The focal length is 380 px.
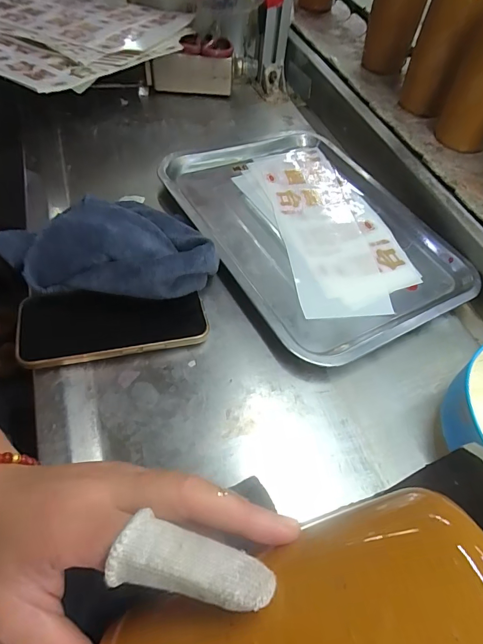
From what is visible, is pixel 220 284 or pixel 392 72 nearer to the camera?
pixel 220 284

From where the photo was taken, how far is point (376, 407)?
33.7 centimetres

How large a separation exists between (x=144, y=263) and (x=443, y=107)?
0.543m

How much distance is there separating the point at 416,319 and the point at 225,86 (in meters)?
0.518

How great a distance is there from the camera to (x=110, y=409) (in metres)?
0.311

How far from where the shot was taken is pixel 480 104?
542 mm

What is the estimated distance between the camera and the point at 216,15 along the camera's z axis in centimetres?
63.9

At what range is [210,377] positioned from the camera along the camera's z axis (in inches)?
13.27

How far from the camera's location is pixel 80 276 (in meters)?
0.346

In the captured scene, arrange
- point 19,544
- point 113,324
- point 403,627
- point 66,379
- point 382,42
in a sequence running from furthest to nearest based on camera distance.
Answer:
point 382,42 → point 113,324 → point 66,379 → point 19,544 → point 403,627

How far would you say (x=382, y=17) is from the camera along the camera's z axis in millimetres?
693

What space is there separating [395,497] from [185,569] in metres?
0.097

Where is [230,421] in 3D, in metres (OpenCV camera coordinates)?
(-0.009, 0.083, 0.314)

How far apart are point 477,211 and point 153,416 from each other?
0.460 metres

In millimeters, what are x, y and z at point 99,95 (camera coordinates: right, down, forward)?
(-221, -352, 624)

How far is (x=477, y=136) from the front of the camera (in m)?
0.564

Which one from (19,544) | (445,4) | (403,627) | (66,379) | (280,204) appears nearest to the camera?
(403,627)

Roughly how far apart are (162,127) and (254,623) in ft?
2.024

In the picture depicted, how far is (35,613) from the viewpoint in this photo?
15.7cm

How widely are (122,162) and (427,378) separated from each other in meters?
0.469

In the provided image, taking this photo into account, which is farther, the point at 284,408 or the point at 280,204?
the point at 280,204

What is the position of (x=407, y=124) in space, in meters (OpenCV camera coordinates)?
(0.263, -0.310, 0.614)

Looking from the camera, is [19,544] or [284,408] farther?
[284,408]
